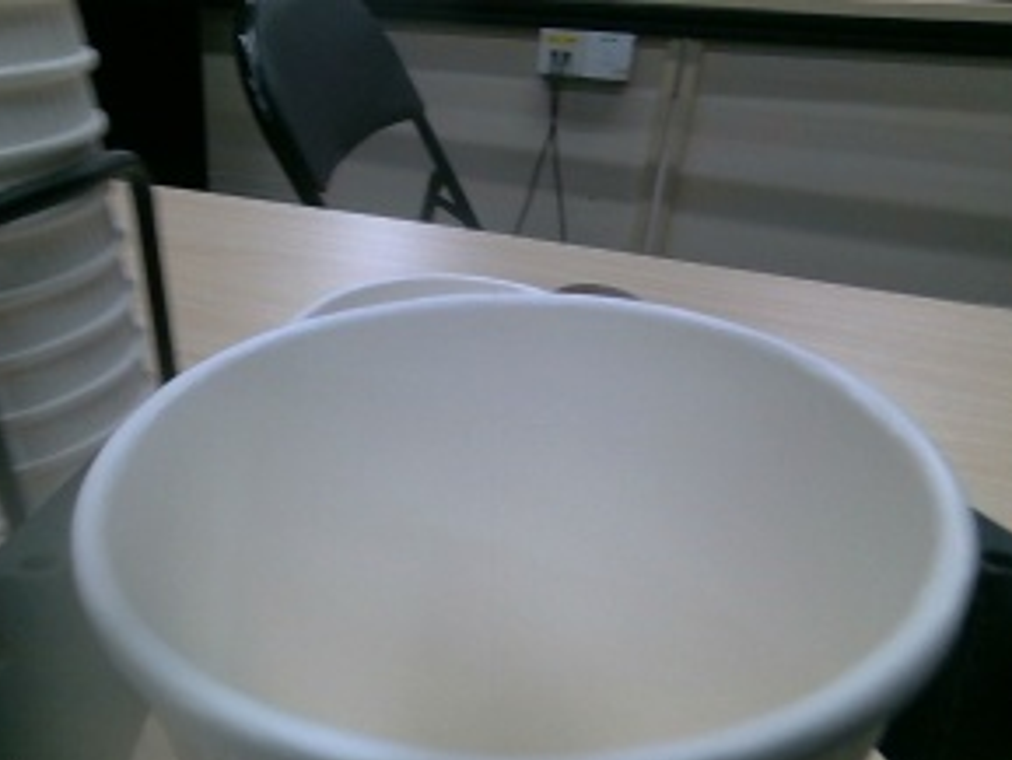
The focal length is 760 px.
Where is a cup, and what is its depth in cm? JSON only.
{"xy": [523, 579], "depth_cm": 10.3}
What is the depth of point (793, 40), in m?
1.207
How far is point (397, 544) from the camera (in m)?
0.100
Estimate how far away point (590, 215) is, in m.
1.592
